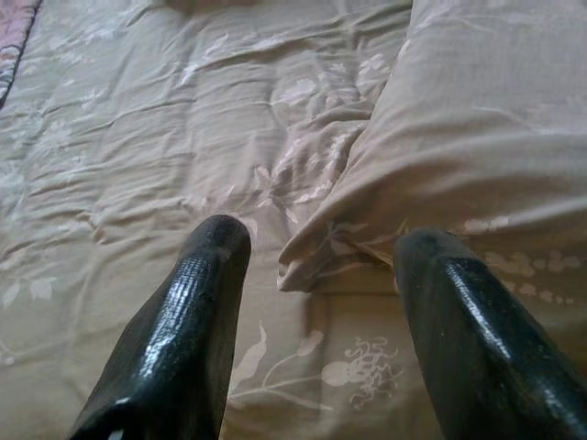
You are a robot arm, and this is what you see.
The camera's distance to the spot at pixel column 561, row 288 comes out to 288 mm.
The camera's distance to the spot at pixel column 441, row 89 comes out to 375 mm.
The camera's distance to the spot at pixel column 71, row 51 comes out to 779 mm.
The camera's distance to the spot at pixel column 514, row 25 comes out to 408 mm.
